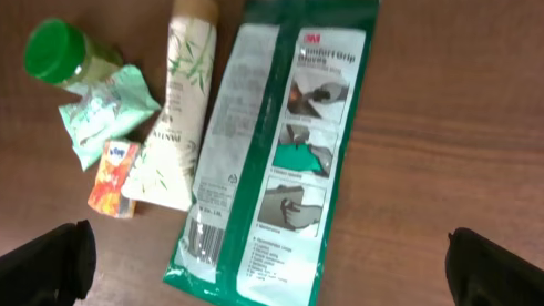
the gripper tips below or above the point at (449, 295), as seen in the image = Above.
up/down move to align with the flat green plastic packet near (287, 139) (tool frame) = 7.9 cm down.
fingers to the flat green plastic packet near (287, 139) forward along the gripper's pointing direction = 20.7 cm.
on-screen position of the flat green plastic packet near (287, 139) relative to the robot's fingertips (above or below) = Above.
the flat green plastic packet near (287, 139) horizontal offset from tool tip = 2.1 cm to the right.
